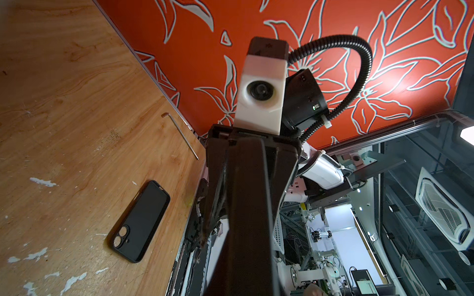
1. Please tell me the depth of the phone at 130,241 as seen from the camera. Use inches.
The distance between the lens and the phone at 130,241 is 12.7 inches.
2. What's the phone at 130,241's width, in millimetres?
Width-wise, the phone at 130,241 comes in at 70 millimetres.
